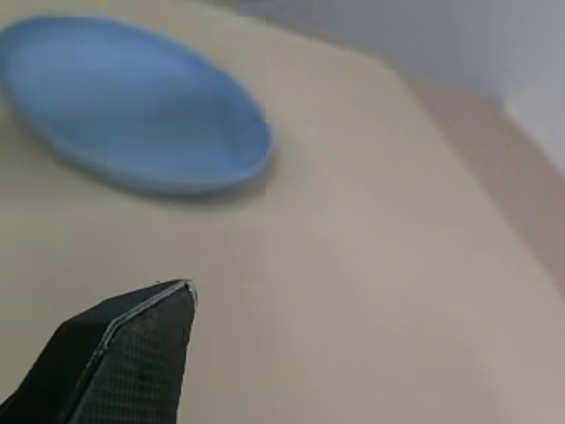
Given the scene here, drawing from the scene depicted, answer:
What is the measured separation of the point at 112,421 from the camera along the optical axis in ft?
0.24

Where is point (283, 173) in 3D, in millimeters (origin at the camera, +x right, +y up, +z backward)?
(2, 29, -507)

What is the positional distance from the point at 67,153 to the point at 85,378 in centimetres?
34.7

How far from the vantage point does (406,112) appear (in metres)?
0.74

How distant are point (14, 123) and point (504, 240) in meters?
0.41

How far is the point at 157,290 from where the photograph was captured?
9.4cm

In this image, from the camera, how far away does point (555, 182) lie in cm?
76.0

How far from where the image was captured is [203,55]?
2.008ft

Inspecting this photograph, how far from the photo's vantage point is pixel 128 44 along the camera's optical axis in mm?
531

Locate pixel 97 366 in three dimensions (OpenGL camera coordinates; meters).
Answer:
(-0.019, -0.016, -0.071)

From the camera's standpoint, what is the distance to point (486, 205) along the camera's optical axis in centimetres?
63.6

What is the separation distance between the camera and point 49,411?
0.07 m

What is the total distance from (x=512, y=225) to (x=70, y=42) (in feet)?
1.37

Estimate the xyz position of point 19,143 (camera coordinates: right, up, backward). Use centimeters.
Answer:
(-15.1, 3.9, -40.2)

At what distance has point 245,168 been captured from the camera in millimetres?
466

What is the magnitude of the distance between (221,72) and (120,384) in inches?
19.57
